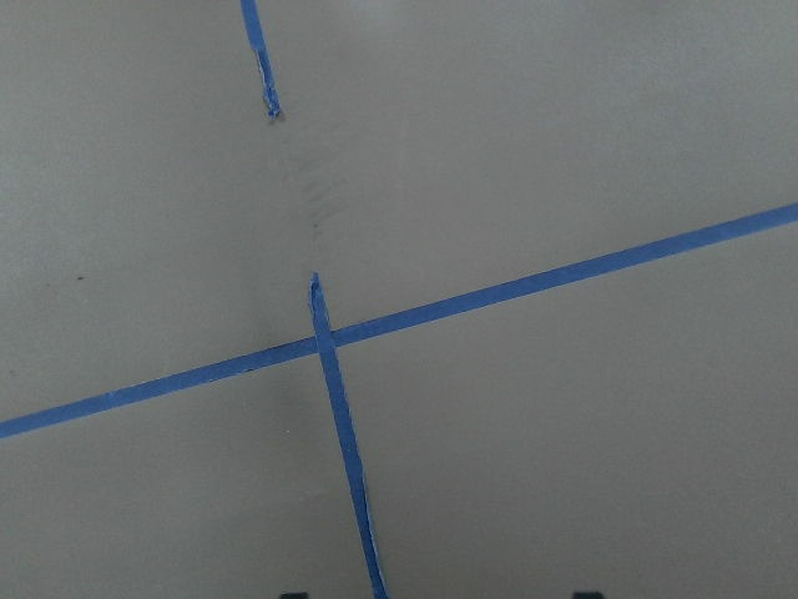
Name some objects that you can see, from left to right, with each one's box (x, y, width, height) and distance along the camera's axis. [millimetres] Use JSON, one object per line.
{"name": "blue tape strip", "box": [0, 338, 317, 100], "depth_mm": 345}
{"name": "blue tape strip", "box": [241, 0, 41, 120], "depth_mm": 386}
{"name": "blue tape strip", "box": [309, 273, 80, 326], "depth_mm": 343}
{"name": "blue tape strip", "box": [333, 203, 465, 144], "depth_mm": 327}

